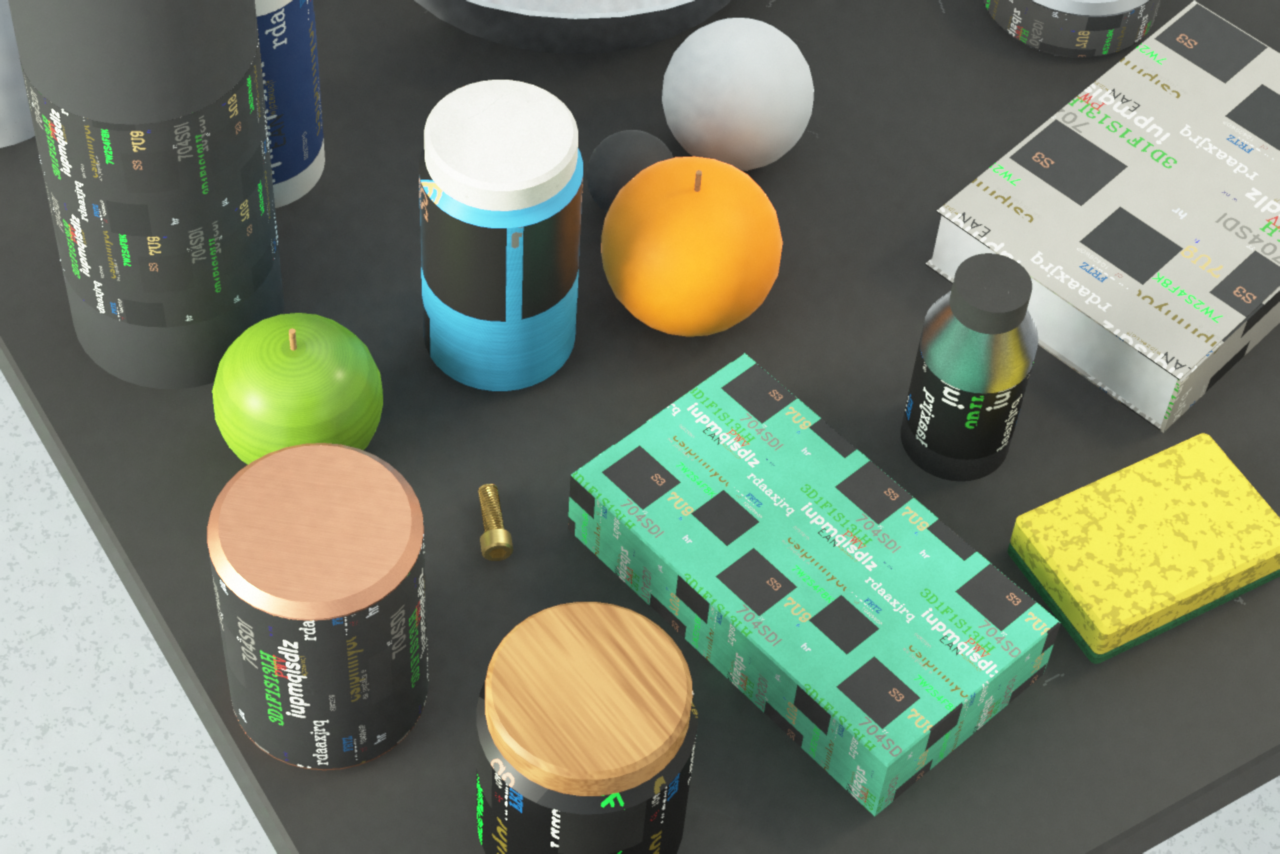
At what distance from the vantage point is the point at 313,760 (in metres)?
0.914

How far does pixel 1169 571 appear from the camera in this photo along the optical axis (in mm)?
968

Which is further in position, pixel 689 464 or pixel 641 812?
pixel 689 464

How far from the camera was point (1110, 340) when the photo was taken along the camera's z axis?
103.3 cm

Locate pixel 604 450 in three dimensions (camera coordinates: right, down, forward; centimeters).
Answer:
(-1.4, 1.0, 102.0)

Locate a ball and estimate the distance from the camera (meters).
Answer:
(738, 93), 1.068 meters

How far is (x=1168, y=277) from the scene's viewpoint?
1046 mm

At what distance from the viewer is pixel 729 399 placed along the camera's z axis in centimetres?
99.1

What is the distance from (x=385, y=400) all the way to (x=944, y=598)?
9.81 inches

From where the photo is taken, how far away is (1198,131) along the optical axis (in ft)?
3.606

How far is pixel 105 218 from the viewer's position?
37.33 inches

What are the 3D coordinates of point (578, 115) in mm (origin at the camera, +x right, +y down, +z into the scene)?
(-28, -141, 1135)

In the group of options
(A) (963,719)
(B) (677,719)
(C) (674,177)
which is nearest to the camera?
(B) (677,719)

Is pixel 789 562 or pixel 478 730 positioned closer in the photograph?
pixel 478 730

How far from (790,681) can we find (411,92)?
36.7cm

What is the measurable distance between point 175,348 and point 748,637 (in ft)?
0.872

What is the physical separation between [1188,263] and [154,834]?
44.76 inches

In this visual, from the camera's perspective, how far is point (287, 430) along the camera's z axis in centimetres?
96.0
